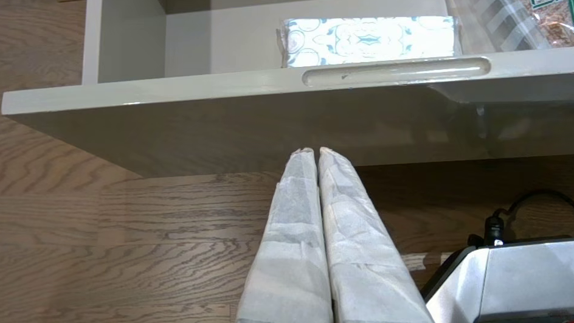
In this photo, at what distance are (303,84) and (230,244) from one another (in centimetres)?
63.5

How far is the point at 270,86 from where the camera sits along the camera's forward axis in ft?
0.896

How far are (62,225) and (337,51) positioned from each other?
0.766 meters

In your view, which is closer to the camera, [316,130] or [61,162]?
[316,130]

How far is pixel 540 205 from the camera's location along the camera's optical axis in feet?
2.651

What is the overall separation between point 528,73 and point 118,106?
0.279 m

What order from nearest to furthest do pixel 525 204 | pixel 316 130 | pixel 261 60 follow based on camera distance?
pixel 316 130
pixel 261 60
pixel 525 204

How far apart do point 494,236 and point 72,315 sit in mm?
852

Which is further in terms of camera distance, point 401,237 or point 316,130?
point 401,237

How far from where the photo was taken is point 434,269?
80.1 cm

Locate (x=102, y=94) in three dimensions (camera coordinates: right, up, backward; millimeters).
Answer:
(-132, 48, -286)

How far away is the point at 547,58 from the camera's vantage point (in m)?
0.264

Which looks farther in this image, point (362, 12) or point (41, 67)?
point (41, 67)

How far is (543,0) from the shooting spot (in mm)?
459

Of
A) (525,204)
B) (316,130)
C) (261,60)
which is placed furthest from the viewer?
(525,204)

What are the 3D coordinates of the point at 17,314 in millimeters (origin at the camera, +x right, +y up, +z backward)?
(-603, -343, -859)

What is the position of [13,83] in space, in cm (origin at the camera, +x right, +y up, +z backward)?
(-69.1, 19.7, -100.2)

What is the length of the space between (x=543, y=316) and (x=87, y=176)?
3.030ft

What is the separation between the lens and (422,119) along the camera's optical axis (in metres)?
0.330

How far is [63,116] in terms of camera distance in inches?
11.69

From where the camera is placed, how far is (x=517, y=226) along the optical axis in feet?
2.636

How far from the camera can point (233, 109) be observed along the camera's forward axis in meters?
0.294

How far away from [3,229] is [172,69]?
27.72 inches
